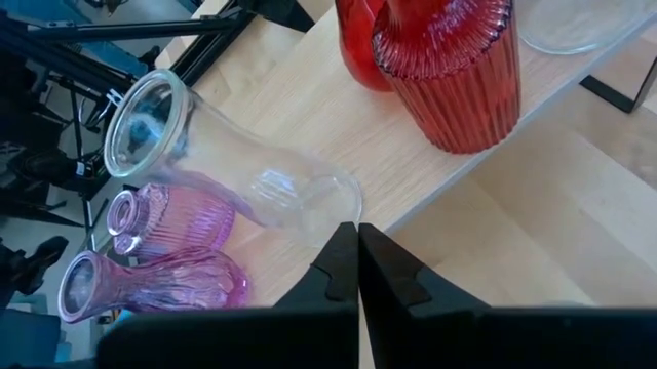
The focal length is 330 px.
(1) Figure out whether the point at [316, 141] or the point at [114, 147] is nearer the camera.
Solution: the point at [114, 147]
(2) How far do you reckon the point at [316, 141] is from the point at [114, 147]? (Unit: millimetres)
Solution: 163mm
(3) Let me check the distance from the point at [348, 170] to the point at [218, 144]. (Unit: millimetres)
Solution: 129mm
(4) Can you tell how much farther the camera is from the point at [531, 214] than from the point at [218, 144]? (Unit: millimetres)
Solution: 171mm
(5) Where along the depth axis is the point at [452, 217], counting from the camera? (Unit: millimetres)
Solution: 342mm
